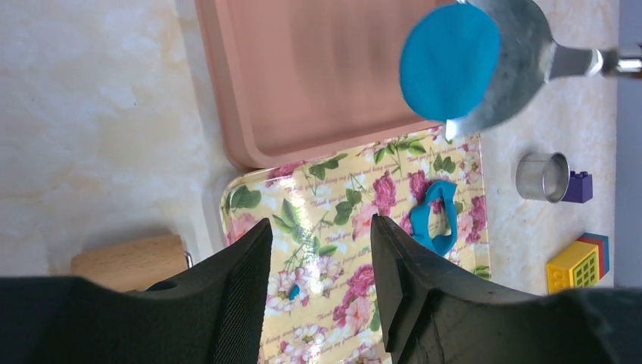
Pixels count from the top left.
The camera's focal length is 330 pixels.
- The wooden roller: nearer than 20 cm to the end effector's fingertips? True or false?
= true
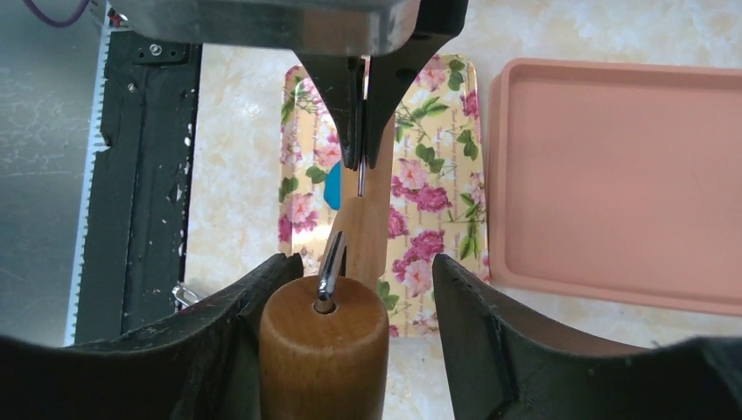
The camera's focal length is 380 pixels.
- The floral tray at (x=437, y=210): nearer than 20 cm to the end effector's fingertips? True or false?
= false
